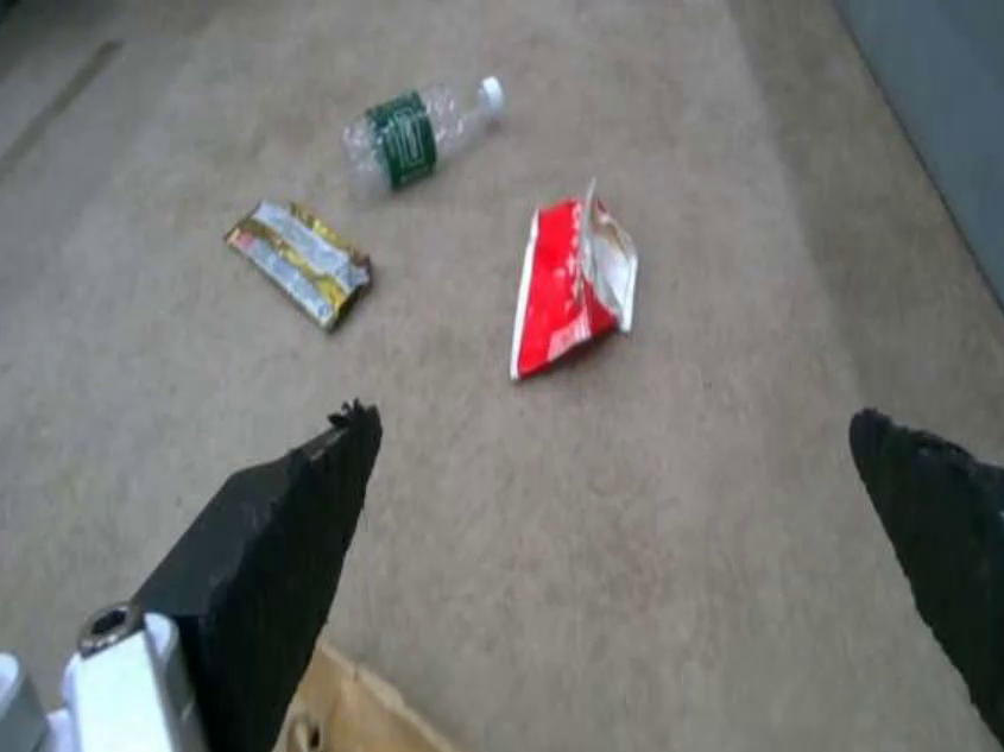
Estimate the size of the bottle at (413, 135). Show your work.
Real size ≈ 17.9 cm
Edge pixels: (349, 166), (503, 92)
Size in pixels = √((503 - 349)² + (166 - 92)²) = 171 px
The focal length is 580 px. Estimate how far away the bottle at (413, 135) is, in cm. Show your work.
Depth = focal length × real size / size in pixels = 580 × 17.9 / 171 = 60.7 cm
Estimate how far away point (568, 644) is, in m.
0.35
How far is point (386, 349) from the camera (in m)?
0.50
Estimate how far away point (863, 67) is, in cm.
64.1
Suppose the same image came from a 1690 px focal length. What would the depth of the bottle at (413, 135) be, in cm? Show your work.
Depth = focal length × real size / size in pixels = 1690 × 17.9 / 171 = 176.9 cm
